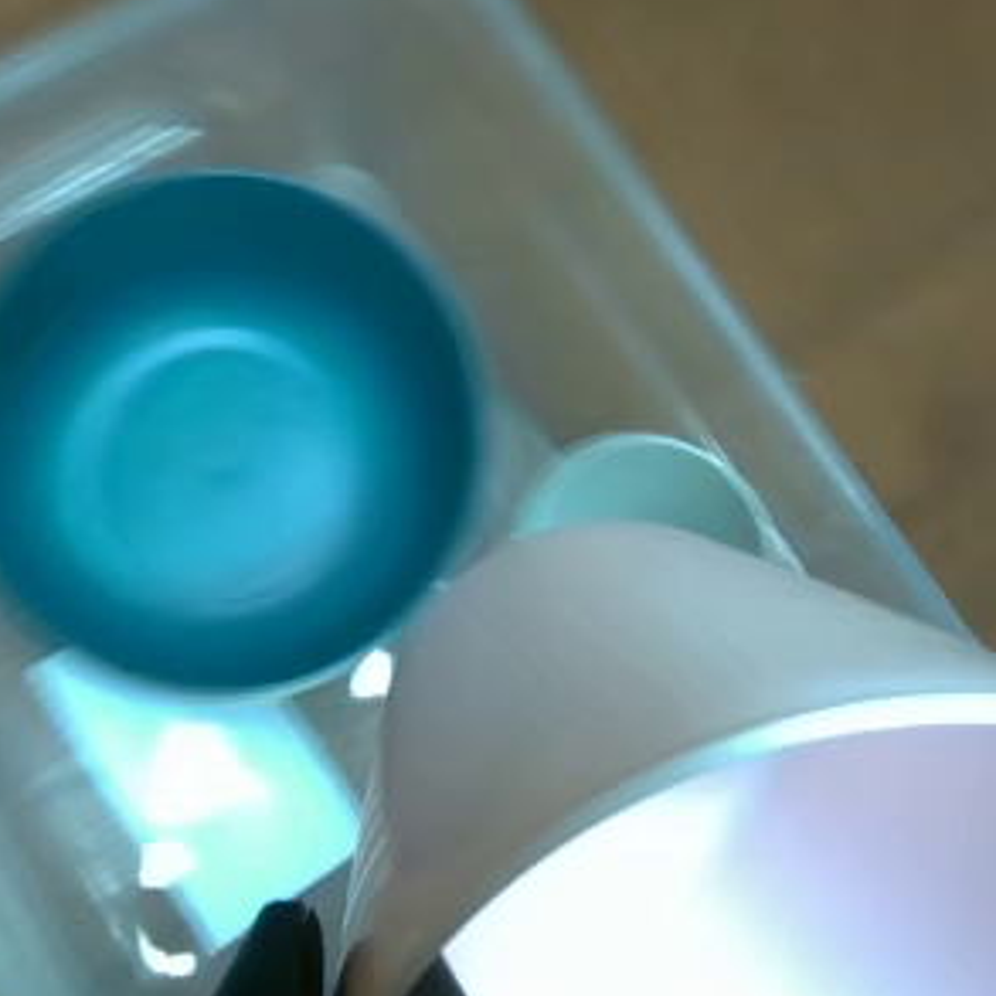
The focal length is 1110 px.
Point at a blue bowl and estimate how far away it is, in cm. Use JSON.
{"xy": [222, 392], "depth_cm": 40.5}
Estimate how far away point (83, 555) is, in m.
0.381
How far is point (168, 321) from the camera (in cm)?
39.6
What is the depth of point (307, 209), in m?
0.358
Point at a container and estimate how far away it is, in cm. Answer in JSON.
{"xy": [93, 810], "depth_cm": 40.3}
